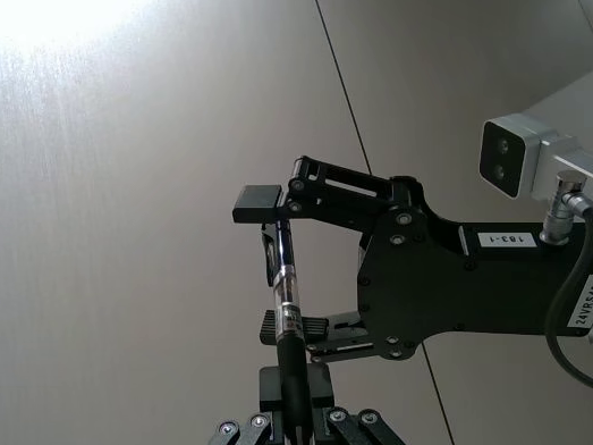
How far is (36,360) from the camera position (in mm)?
373

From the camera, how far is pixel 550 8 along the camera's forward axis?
3.600 feet

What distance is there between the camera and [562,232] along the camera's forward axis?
0.188m

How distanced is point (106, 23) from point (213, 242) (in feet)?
0.922

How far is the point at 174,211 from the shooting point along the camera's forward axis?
48.2 cm

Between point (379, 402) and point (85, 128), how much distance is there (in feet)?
1.486

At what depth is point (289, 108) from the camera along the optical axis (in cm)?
60.9

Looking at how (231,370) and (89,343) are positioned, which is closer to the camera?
(89,343)

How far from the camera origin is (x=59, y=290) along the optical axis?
1.315 feet

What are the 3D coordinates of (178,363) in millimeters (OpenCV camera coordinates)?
(-116, 139, 434)

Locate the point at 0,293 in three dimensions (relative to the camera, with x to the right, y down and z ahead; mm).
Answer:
(-258, 62, 375)

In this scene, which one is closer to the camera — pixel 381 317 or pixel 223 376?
pixel 381 317

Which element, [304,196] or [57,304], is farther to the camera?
[57,304]

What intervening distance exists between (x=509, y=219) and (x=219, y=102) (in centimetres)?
53.6

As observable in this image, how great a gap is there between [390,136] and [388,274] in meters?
0.534

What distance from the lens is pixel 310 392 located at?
153 millimetres

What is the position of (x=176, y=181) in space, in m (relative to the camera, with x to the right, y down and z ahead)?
(-0.134, -0.046, 0.494)

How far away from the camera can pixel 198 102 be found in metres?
0.539

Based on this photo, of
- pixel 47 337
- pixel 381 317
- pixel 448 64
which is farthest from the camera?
pixel 448 64

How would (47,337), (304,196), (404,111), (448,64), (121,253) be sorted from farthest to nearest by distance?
(448,64)
(404,111)
(121,253)
(47,337)
(304,196)

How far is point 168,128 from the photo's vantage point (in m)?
0.507

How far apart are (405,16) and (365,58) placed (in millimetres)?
158

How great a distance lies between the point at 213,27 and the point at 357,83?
0.770 feet
